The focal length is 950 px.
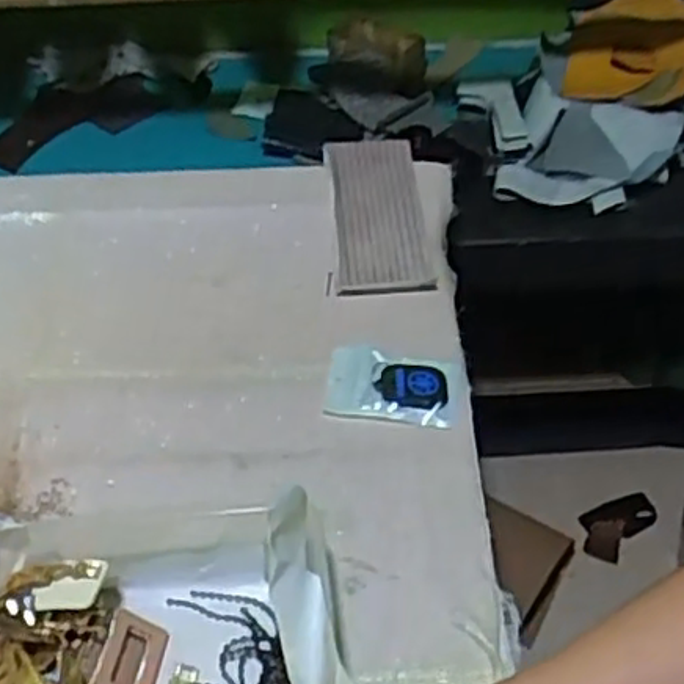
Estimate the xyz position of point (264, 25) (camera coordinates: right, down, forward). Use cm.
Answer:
(-10.1, -41.1, 123.3)

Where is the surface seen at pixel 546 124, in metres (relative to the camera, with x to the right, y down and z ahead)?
(0.218, -0.232, 1.018)

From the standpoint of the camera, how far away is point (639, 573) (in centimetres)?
136.6

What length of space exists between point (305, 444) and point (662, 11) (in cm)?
74.1

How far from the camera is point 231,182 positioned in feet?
2.748

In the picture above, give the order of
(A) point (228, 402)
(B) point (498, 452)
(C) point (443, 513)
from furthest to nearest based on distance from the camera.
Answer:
(B) point (498, 452), (A) point (228, 402), (C) point (443, 513)

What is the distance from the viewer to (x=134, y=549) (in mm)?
590

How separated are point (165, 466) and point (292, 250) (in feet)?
0.765

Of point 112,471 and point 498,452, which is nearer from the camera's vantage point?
point 112,471

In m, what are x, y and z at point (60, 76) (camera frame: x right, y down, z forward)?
(-0.362, -0.342, 1.218)

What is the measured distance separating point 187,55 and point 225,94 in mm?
116

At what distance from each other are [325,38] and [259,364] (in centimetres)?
62.4

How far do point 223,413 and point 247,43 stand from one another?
72.1 centimetres

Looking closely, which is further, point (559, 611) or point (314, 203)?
point (559, 611)

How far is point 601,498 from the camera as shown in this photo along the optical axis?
4.735ft

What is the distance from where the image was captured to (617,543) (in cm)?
140.2

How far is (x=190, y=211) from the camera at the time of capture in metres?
0.830

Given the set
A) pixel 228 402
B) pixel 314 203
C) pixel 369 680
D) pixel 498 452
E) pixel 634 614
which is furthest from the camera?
pixel 498 452

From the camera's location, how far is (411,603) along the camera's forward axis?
1.935ft

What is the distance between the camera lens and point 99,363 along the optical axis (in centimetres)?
72.4

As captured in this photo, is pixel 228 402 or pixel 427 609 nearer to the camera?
pixel 427 609

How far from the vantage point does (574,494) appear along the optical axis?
1443mm

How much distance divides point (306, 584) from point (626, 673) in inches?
8.27
